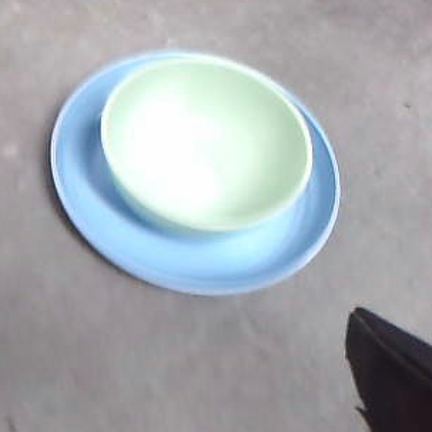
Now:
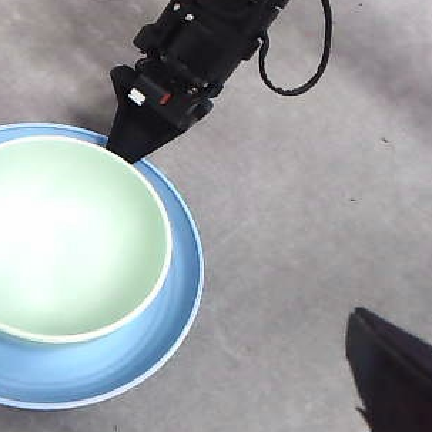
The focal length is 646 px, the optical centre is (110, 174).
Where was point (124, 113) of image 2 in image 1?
moved
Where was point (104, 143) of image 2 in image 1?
moved
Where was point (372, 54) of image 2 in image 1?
[390, 12]
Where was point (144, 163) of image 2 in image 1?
moved
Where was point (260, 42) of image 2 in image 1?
moved
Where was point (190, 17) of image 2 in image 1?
moved
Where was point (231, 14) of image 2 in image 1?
moved
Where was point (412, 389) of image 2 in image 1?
on the gripper
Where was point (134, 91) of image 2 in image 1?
moved
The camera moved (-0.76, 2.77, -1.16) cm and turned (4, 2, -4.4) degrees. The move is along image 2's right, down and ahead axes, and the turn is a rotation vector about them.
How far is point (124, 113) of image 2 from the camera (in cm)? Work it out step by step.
Match in image 1: it moved, so can't triangulate
Estimated depth ~ 43.8 cm
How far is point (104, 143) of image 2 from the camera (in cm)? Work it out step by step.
Match in image 1: it moved, so can't triangulate
Estimated depth ~ 46.4 cm
